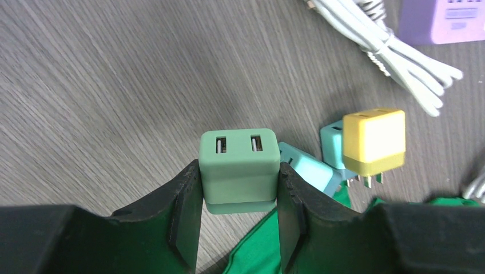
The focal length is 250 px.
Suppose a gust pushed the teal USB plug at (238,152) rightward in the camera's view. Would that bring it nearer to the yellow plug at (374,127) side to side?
yes
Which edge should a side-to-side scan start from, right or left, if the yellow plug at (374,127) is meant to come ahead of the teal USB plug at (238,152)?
right
